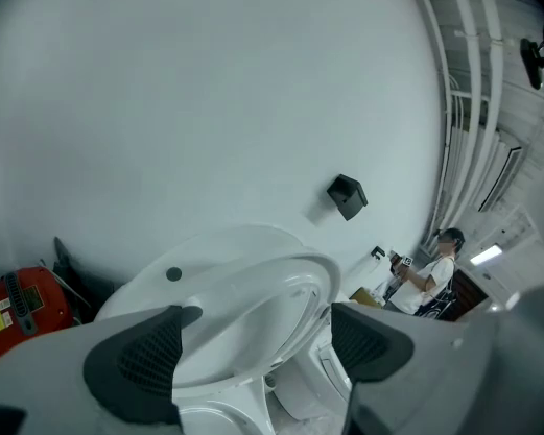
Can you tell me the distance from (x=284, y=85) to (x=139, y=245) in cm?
65.6

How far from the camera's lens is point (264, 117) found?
0.412m

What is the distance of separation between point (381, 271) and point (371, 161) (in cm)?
227.4

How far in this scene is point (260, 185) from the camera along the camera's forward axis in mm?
515

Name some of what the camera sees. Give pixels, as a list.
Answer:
- upright lid [207, 254]
- seat ring [287, 281]

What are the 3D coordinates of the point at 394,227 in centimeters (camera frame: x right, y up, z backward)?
(128.0, -8.9, -143.7)

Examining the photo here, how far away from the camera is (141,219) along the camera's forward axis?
1.230 ft

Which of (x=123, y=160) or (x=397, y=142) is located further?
(x=397, y=142)

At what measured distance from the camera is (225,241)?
6.55 inches

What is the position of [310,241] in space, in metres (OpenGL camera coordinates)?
(0.203, -0.124, -0.807)

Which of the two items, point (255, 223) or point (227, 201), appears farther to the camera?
point (255, 223)

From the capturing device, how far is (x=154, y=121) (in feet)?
0.952

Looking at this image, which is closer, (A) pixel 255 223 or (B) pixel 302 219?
(A) pixel 255 223

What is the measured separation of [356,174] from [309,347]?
0.880 meters

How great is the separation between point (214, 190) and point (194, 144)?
142 mm

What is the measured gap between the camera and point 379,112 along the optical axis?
0.589 m

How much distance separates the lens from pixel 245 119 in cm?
39.3

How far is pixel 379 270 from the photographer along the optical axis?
2093 mm
